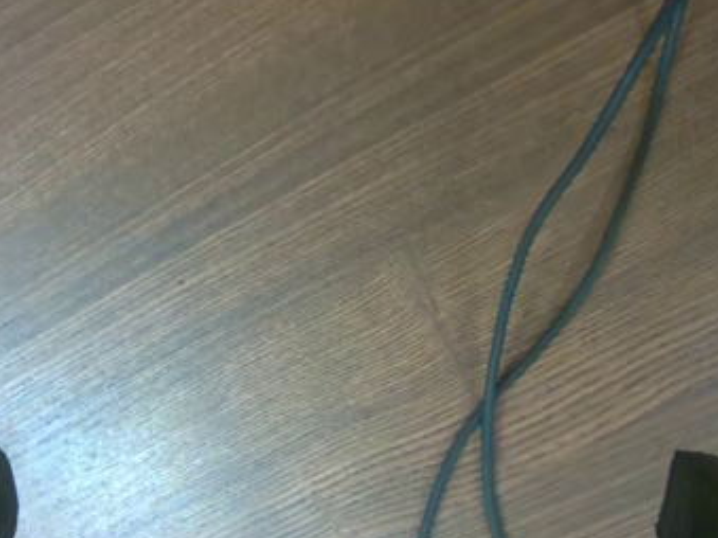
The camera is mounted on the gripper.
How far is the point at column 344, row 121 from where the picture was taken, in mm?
290 mm
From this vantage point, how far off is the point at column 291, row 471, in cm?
29.2 cm
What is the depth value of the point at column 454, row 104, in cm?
28.2 cm
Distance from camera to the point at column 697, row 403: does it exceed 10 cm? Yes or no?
Yes
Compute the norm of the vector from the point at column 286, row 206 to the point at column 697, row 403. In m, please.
0.179 m
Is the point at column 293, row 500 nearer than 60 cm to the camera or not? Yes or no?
Yes
